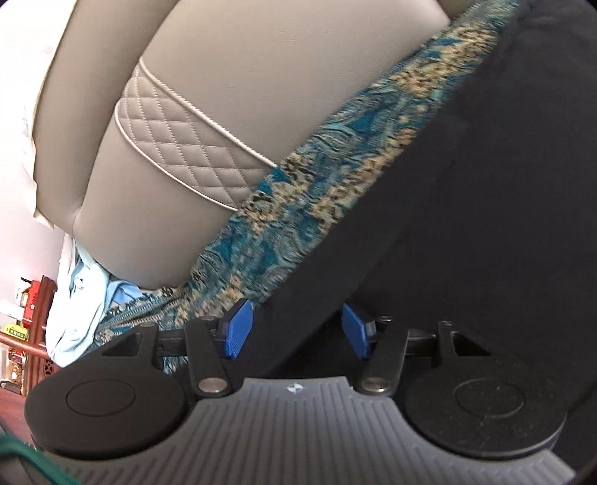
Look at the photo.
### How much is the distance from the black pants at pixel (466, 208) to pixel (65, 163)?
19.7 inches.

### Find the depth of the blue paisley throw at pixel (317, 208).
9.1 inches.

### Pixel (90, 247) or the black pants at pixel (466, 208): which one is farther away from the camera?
Pixel (90, 247).

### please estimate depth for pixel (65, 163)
12.4 inches.

